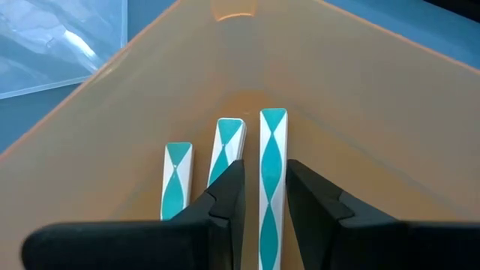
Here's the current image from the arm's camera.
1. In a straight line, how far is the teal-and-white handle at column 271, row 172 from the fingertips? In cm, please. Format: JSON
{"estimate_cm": 0.7}
